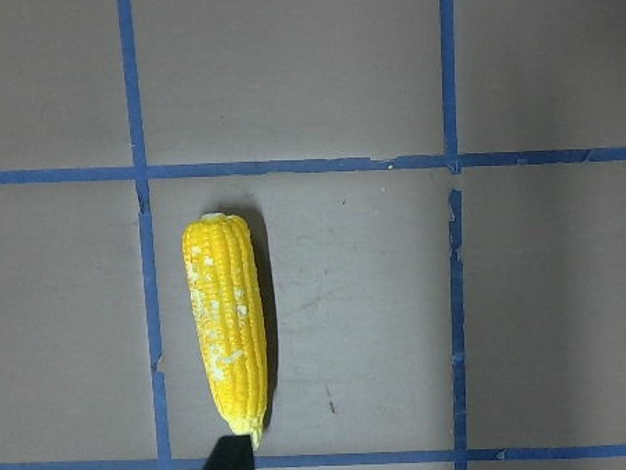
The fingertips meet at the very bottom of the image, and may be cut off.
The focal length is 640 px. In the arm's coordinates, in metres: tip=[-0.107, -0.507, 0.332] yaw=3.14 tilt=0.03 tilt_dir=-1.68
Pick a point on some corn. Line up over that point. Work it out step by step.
Corn: at (224, 328)
Spot straight below the gripper: (413, 256)
Error right in the image ≈ -0.137 m
Error up in the image ≈ -0.043 m
Image right, in the arm's axes = (cos(yaw), sin(yaw)) = (cos(3.14), sin(3.14)) = (-1.000, 0.002)
Image up, in the arm's axes = (-sin(yaw), cos(yaw)) = (-0.002, -1.000)
Move = error right · image right + error up · image up = -0.137 · (-1.000, 0.002) + (-0.043) · (-0.002, -1.000) = (0.137, 0.043) m
New position = tip + move = (-0.107, -0.507) + (0.137, 0.043) = (0.030, -0.464) m
Distance to move = √(0.137² + 0.043²) = 0.144 m
Lined up already (within 0.02 m)? 0.144 ≥ 0.02, so no
